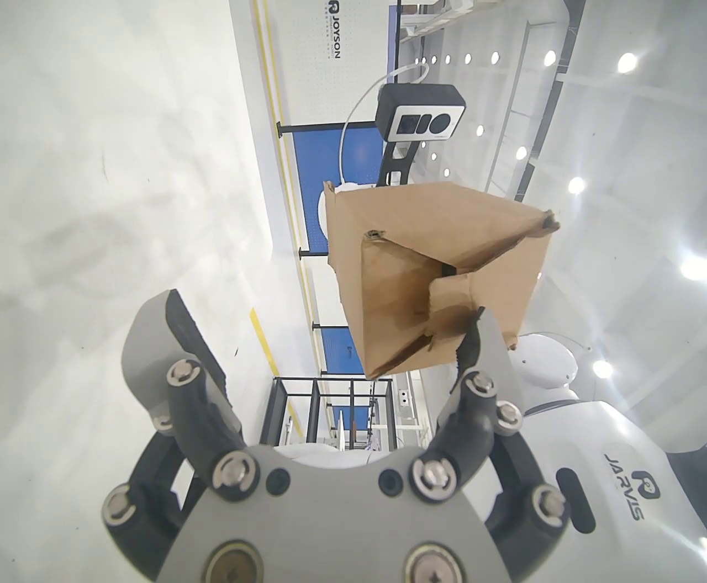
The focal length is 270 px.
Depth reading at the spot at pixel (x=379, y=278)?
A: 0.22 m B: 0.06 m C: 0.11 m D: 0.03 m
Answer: C
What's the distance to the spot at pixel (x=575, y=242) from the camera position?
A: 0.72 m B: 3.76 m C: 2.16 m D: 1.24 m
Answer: B
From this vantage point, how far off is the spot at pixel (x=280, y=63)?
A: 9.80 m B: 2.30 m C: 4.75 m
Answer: B
